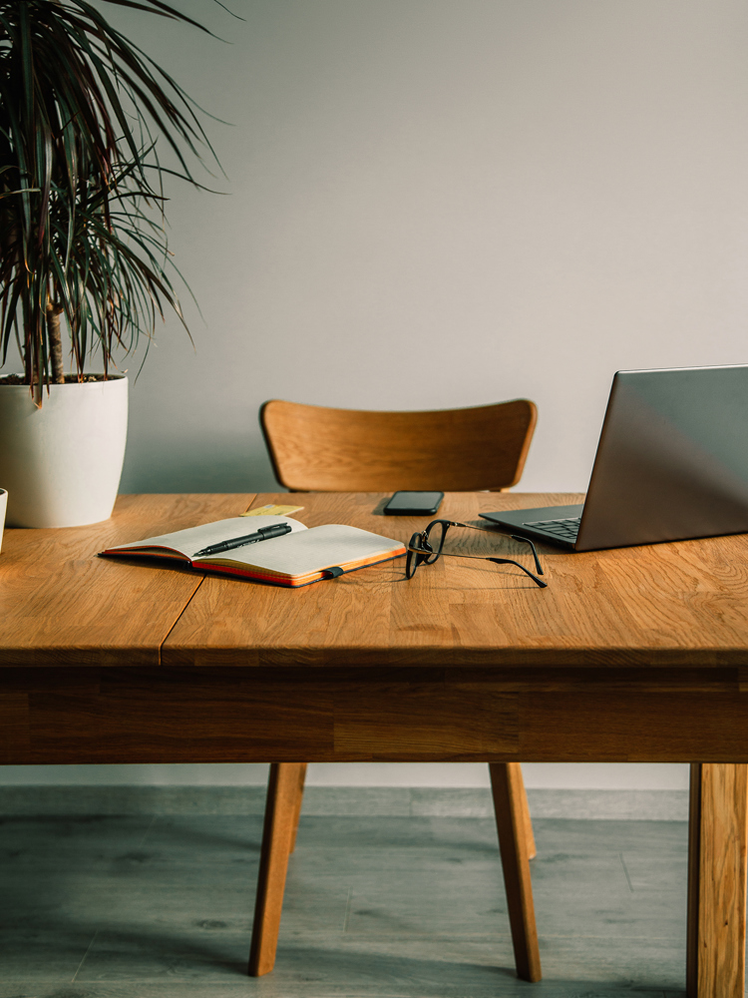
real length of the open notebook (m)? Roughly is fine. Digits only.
0.3
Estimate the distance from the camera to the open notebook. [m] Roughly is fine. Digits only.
1.2
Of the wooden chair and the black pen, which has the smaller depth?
black pen
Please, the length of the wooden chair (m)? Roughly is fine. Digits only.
0.8
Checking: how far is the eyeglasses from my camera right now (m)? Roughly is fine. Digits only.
1.3
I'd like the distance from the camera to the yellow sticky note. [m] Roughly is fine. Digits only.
1.5
